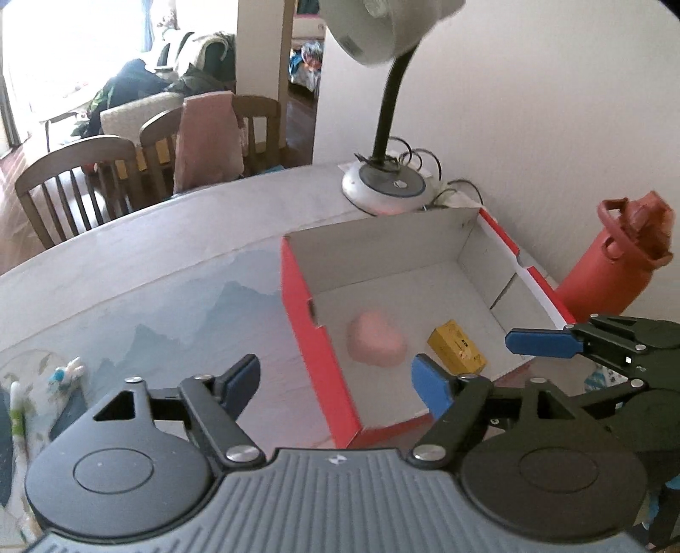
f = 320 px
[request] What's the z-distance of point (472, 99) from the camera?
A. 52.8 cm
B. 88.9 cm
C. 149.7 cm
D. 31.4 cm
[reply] A
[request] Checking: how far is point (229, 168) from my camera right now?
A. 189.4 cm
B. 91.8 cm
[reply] B
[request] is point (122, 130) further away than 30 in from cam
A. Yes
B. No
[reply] A
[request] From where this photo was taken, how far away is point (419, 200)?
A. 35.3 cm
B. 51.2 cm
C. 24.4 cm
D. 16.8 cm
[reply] B
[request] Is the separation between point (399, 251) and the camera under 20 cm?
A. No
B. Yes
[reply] A
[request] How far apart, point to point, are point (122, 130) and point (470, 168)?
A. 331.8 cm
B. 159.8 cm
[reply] B
